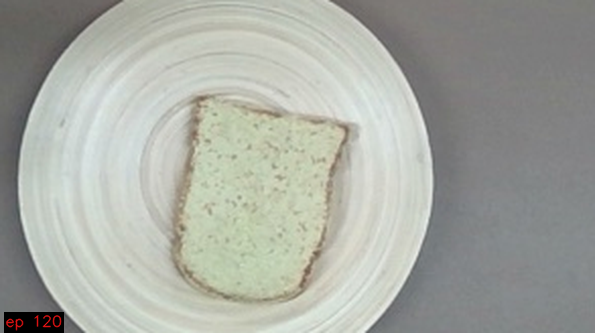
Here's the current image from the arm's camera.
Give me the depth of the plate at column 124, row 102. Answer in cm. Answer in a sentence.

The plate at column 124, row 102 sits about 60.3 centimetres away.

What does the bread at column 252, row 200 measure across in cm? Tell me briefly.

Best guess: 11.4 centimetres.

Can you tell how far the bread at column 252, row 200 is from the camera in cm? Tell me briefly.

About 58.6 centimetres from the camera.

